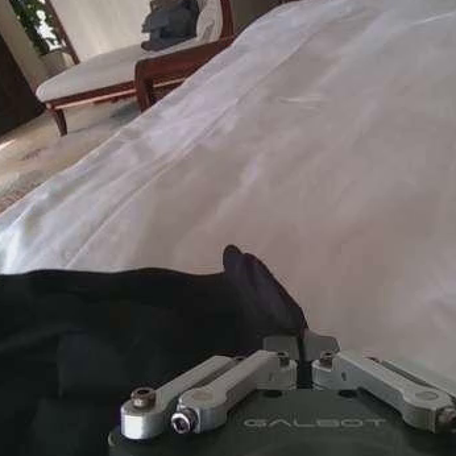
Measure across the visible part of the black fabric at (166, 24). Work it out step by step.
Real size ≈ 34.2 cm
Endpoints: (148, 32), (198, 11)
Size in the image = √((198 - 148)² + (32 - 11)²) = 54 px
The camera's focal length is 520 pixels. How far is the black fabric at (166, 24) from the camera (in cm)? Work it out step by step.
Depth = focal length · real size / size in the image = 520 · 34.2 / 54 = 329.3 cm
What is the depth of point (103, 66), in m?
3.423
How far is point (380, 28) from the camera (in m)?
0.861
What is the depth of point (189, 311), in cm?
30.6
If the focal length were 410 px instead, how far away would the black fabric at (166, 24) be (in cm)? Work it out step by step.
Depth = focal length · real size / size in the image = 410 · 34.2 / 54 = 259.7 cm
